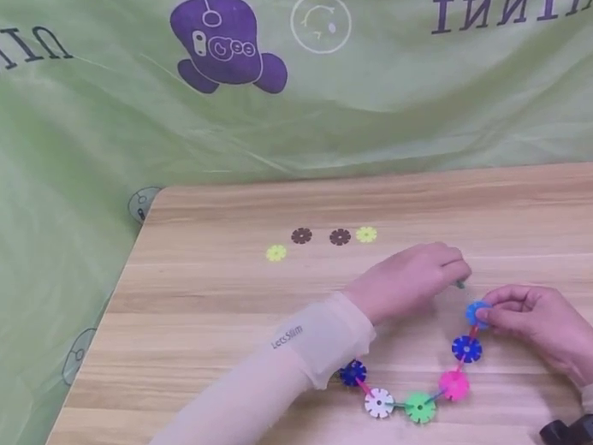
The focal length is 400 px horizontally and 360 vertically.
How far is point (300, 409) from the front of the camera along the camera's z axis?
1.527ft

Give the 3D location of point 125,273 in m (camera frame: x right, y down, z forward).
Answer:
(-0.268, 0.090, 0.661)

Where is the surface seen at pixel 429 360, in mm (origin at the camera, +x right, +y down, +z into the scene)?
(162, 186, 473)

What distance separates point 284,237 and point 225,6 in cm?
35.0

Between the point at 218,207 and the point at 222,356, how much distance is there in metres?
0.28

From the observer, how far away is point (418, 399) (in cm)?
42.7

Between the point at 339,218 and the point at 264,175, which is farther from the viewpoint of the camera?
the point at 264,175

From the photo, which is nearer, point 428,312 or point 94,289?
point 428,312

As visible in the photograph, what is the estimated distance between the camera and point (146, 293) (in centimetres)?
63.1

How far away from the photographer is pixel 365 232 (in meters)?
0.61

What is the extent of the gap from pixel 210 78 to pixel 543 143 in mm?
504

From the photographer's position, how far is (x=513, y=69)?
49.4 centimetres

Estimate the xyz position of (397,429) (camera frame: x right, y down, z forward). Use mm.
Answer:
(112, 254, 432)

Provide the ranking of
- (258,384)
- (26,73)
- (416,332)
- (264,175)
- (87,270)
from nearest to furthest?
(258,384) < (416,332) < (26,73) < (87,270) < (264,175)

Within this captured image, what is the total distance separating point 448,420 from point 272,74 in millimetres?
501

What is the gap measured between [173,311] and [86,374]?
139 mm

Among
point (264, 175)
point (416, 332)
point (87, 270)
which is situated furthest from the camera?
point (264, 175)

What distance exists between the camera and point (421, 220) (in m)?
0.60

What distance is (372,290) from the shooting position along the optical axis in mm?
408

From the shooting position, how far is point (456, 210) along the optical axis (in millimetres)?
593

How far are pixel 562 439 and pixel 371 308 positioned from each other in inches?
9.10

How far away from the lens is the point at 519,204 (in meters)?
0.57

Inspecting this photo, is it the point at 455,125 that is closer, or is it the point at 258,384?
the point at 258,384
